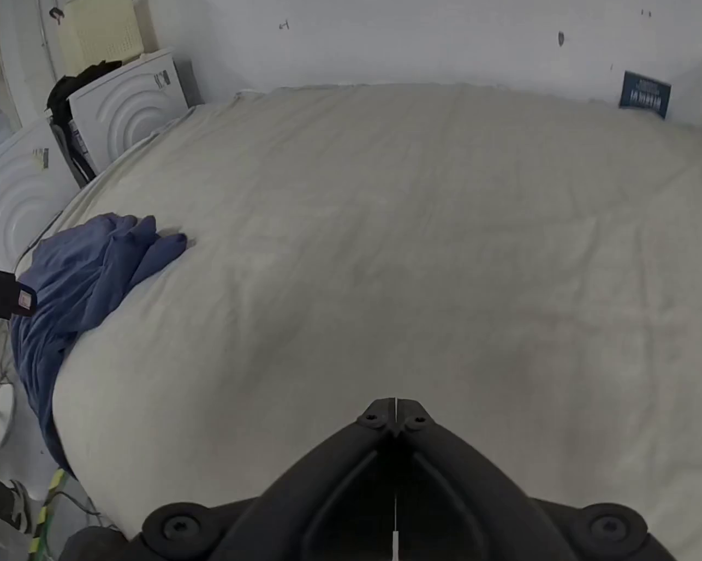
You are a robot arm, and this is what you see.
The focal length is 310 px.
(1) In this picture, how far from the camera is the surface at (329, 90)?
Solution: 837 millimeters
(2) In this picture, how far from the camera is the surface at (351, 310)?
Solution: 250 millimeters
(3) In this picture, how far from the camera is the surface at (594, 436)?
Solution: 138 millimeters
(4) In this picture, how far from the camera is the surface at (243, 473)?
Solution: 178 millimeters
(5) In this picture, how far from the camera is the surface at (339, 188)?
Solution: 381 millimeters
(6) In this picture, how far from the camera is the surface at (613, 222)?
Solution: 249 millimeters
